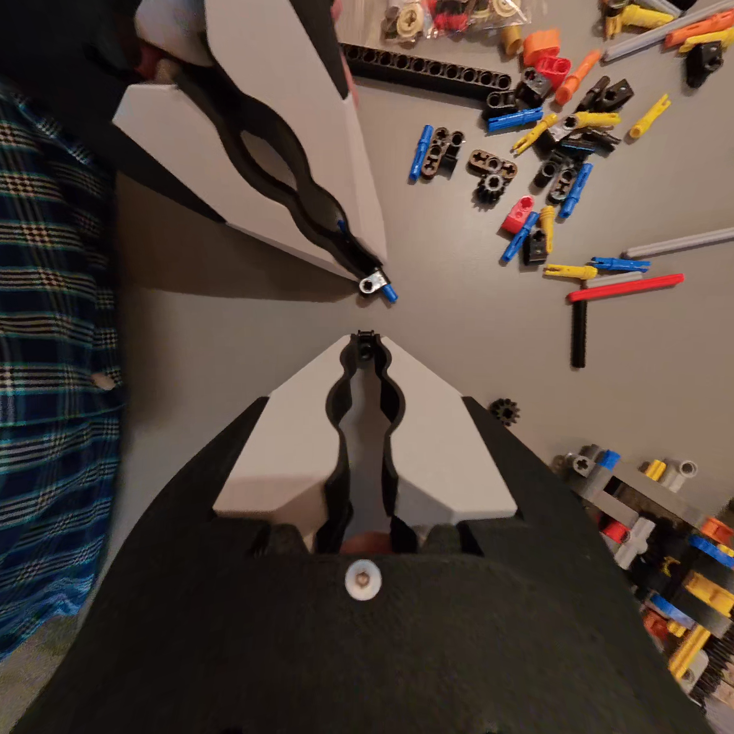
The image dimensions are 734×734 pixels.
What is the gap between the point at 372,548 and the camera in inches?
6.12

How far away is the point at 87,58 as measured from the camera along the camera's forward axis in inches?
3.44

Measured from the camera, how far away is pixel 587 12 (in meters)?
0.144

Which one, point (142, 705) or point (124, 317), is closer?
point (142, 705)

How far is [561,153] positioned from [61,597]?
0.329 metres

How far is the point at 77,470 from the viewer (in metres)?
0.134

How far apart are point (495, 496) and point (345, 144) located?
11.6 centimetres

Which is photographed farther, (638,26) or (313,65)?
(638,26)

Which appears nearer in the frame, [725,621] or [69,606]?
[725,621]

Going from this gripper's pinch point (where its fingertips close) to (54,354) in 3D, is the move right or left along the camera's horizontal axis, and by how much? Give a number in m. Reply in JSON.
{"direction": "left", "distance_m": 0.118}

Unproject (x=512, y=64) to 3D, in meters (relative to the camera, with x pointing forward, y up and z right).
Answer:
(0.148, 0.146, 0.070)

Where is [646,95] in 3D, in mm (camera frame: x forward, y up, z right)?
(142, 125, 129)

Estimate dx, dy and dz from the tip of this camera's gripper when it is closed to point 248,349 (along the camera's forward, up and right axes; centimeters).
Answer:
(1.1, -0.6, -6.3)

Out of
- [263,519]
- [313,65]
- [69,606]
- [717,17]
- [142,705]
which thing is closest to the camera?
[142,705]

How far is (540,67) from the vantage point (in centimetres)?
14.0

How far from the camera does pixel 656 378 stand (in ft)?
0.469

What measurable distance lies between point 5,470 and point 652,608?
255mm

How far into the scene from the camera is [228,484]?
2.69 inches

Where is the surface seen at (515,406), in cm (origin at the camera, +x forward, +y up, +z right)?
(14.3, -1.9, 6.9)

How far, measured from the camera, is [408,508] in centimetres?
7.2

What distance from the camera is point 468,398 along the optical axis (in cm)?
9.4

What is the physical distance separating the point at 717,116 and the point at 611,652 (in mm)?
219

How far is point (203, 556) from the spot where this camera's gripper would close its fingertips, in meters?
0.113

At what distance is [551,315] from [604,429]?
59 mm

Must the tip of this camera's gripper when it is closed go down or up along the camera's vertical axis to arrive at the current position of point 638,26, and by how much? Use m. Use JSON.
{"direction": "up", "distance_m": 0.142}

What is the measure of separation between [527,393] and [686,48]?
0.169 meters

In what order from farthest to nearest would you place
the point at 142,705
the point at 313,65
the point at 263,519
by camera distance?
the point at 313,65, the point at 263,519, the point at 142,705
